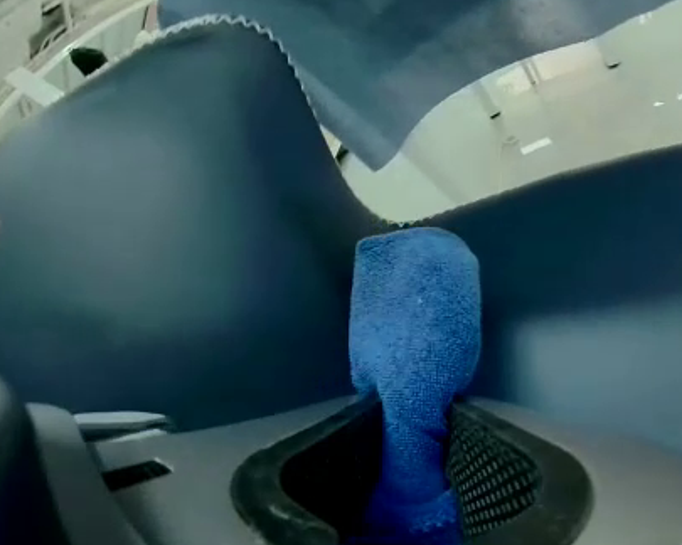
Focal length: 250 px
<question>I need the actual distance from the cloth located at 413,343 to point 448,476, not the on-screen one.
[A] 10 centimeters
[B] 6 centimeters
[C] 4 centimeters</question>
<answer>[B]</answer>
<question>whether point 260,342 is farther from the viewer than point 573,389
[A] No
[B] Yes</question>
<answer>[B]</answer>
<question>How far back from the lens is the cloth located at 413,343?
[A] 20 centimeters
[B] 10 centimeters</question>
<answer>[B]</answer>
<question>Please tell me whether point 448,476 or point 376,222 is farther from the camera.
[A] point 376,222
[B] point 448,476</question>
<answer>[A]</answer>
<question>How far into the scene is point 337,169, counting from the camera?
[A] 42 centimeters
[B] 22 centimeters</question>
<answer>[B]</answer>
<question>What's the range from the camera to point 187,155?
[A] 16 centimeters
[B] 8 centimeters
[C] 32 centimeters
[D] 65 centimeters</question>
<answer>[A]</answer>
